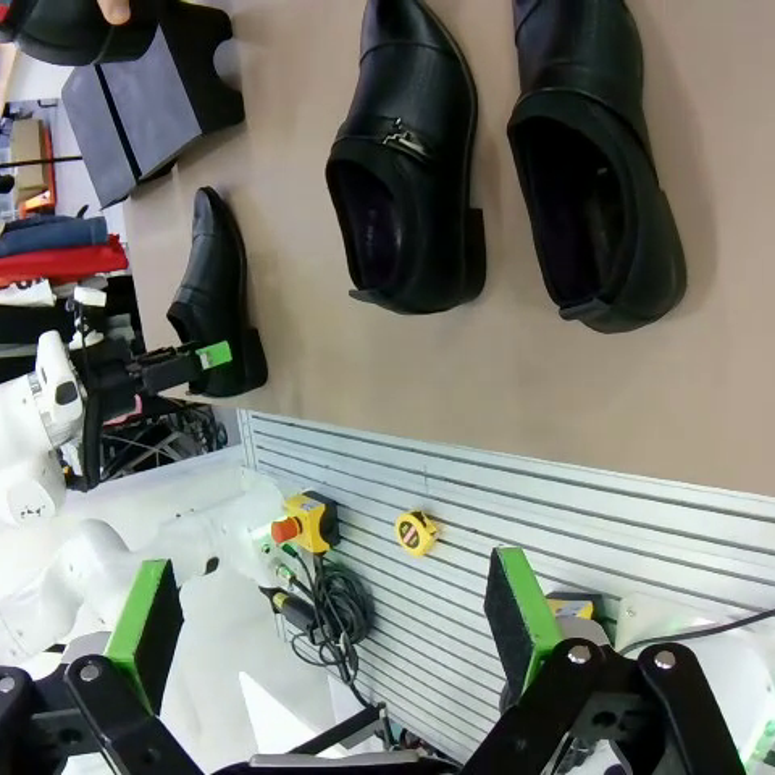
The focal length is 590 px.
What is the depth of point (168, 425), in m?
3.849
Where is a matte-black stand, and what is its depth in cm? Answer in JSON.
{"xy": [138, 112], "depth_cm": 71.5}
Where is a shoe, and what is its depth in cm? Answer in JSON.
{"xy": [404, 146], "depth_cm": 37.6}
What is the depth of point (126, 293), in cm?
199.0
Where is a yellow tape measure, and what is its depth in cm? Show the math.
Position in the image: (414, 528)
Endpoints: (400, 516), (430, 546)
Apparent size = sqrt((430 - 400)^2 + (546 - 516)^2) = 42 px
Actual size ≈ 5.7 cm
Distance = focal length * actual size / apparent size = 590 * 5.7 / 42 = 80.1 cm
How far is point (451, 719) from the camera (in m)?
0.813
